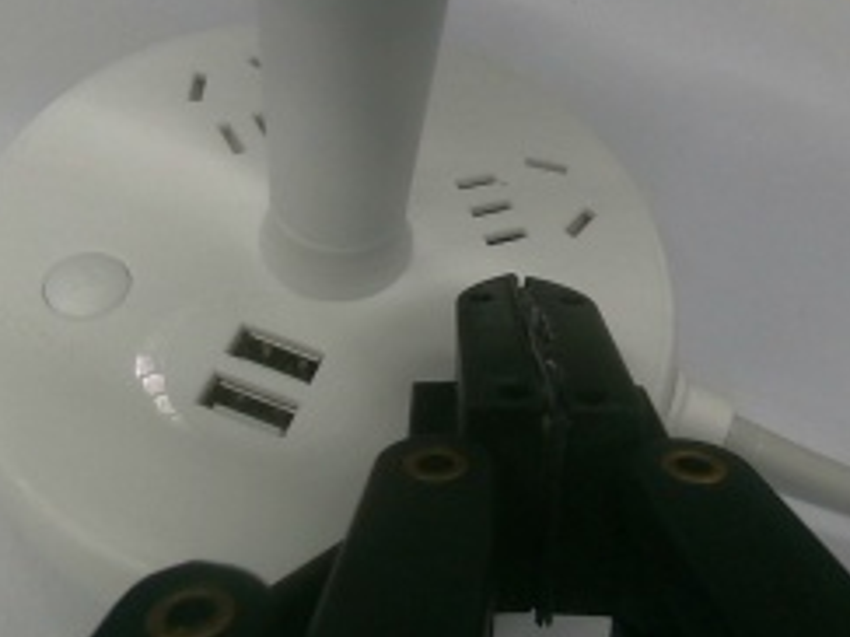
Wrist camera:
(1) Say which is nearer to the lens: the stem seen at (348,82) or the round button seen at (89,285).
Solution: the stem
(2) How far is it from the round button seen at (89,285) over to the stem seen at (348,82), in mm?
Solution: 63 millimetres
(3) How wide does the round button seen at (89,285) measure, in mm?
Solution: 13 millimetres
